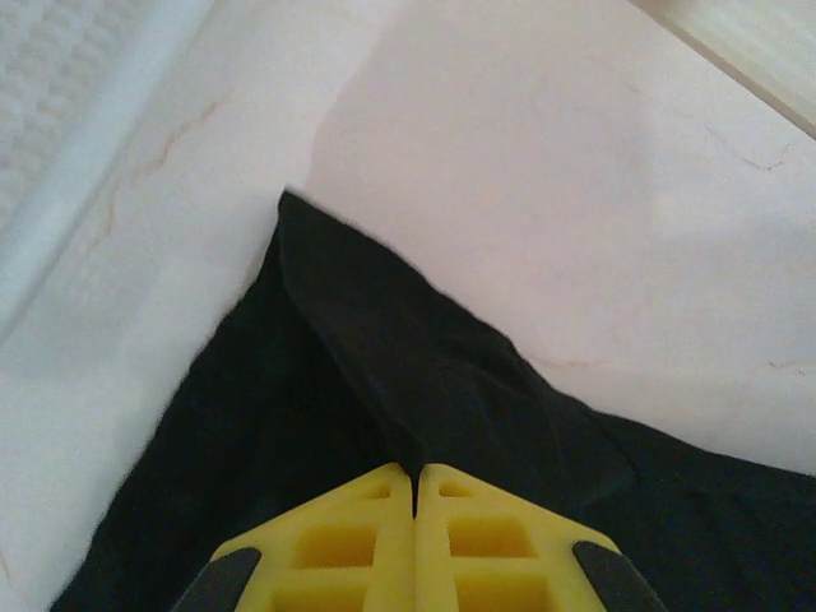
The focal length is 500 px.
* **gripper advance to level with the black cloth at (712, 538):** 0.17 meters.
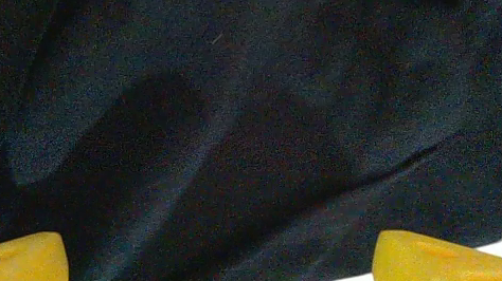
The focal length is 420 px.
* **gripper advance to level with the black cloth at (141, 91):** 0.06 meters.
